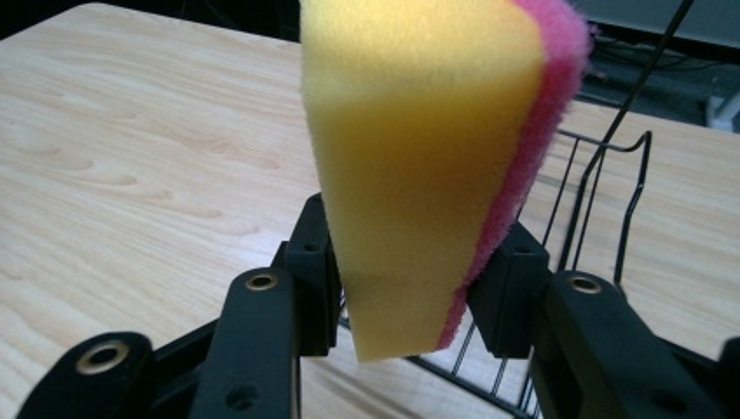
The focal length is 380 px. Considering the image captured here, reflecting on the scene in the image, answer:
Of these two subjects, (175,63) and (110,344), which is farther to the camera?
(175,63)

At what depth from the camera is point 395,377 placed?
0.640ft

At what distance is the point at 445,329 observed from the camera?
0.300ft

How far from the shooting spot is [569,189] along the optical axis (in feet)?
0.896

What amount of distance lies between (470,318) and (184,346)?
0.587 ft

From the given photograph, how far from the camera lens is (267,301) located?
0.064 m

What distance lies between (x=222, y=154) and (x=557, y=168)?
26.5cm

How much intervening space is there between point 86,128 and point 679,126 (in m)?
0.518

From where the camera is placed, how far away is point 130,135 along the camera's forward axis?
1.096 ft

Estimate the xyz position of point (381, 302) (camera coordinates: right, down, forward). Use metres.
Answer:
(0.002, 0.019, 0.076)

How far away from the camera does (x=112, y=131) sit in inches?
13.29

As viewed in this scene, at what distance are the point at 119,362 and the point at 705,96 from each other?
191.0 centimetres

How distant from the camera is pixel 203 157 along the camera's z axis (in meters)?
0.310

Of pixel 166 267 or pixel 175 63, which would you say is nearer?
pixel 166 267

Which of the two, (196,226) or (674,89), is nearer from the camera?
(196,226)

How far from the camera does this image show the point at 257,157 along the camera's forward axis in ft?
1.007

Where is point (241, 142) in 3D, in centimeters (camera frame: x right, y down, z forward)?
(-10.8, -5.7, 32.1)
